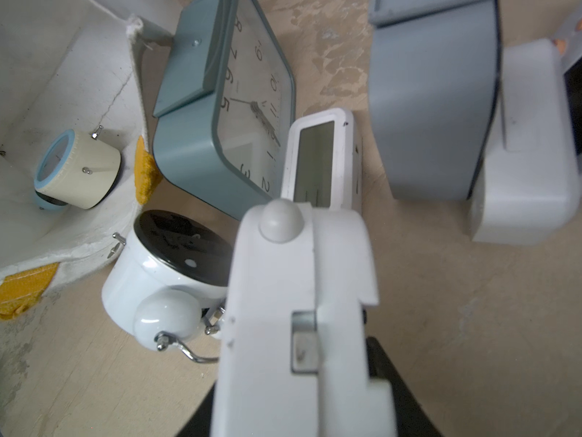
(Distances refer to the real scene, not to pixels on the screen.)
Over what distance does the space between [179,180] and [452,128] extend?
0.468ft

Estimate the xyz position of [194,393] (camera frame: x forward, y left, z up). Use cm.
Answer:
(19.7, 7.4, -12.6)

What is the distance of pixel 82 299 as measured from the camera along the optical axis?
305mm

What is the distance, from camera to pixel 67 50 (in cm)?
32.1

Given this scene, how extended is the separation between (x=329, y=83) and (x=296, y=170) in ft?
0.35

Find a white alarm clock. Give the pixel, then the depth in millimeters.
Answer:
(160, 280), 146 millimeters

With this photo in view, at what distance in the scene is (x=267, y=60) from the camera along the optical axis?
20.6 centimetres

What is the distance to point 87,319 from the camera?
0.950ft

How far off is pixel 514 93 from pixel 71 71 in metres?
0.46

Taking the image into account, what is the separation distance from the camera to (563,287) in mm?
115

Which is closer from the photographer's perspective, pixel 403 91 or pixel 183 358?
pixel 403 91

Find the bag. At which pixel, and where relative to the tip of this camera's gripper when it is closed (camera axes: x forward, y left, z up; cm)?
[38, 95], offset (24.3, 33.2, 19.8)

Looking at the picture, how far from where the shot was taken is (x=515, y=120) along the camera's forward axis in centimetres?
9.9

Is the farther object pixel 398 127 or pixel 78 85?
pixel 78 85

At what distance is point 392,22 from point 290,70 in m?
0.17

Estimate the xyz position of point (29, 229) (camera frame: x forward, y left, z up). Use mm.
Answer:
(324, 319, -13)

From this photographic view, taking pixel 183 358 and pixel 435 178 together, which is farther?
pixel 183 358

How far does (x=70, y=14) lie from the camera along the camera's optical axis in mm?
294

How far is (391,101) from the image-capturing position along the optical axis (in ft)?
0.30
